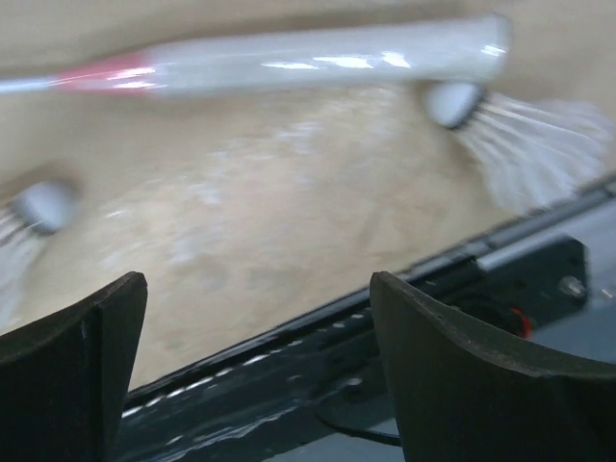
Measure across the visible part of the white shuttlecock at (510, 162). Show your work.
Real size ≈ 5.7 cm
Opposite edges: (503, 207), (521, 101)
Apparent size = sqrt((521 - 503)^2 + (207 - 101)^2) = 108 px
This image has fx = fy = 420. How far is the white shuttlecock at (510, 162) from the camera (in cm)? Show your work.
Distance from the camera = focal length * real size / apparent size = 420 * 5.7 / 108 = 22.2 cm
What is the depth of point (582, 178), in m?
0.201
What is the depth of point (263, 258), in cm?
27.6
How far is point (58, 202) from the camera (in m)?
0.232
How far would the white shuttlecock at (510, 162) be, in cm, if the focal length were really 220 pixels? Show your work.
Distance from the camera = focal length * real size / apparent size = 220 * 5.7 / 108 = 11.6 cm
